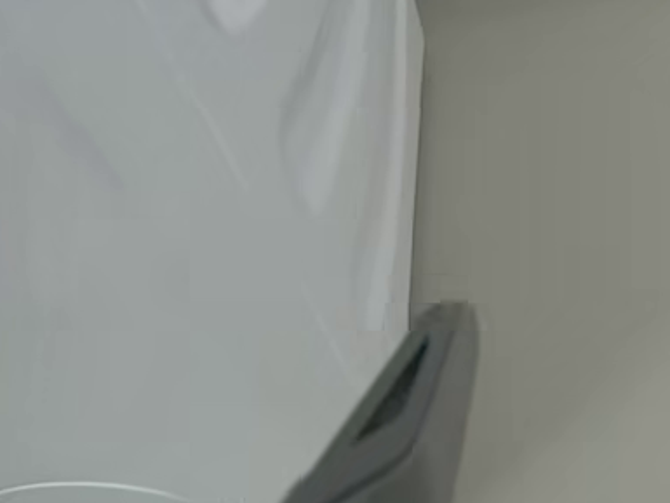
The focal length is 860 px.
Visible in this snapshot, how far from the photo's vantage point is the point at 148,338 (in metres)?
0.324

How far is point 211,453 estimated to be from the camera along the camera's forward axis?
0.387m

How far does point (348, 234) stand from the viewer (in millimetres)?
473

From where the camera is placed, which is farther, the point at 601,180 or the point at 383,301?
the point at 601,180

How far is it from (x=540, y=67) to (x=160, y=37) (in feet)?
1.680

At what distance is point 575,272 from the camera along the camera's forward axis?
585mm

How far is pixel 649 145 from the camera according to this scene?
645mm

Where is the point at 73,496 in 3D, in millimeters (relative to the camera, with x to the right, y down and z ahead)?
(-106, 105, 418)

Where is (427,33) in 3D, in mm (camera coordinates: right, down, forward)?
(85, -204, 829)

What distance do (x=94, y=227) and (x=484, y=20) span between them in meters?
0.610

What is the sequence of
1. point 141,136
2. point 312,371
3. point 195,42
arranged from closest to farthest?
point 141,136, point 195,42, point 312,371

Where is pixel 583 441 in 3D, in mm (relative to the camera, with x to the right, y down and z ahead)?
(143, 113, 497)

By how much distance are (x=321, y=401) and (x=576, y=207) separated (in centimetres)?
31.2

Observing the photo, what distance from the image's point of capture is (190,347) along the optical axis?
32.6 centimetres

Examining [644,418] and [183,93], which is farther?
[644,418]

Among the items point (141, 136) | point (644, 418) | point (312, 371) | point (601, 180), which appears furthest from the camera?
point (601, 180)

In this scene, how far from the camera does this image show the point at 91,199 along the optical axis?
27.4 centimetres

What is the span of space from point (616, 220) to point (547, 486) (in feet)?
0.703

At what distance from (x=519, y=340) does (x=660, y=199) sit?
15.7 centimetres

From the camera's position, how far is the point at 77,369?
34.1cm

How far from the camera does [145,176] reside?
0.910ft

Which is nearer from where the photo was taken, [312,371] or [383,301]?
[312,371]

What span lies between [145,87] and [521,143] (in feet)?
1.483
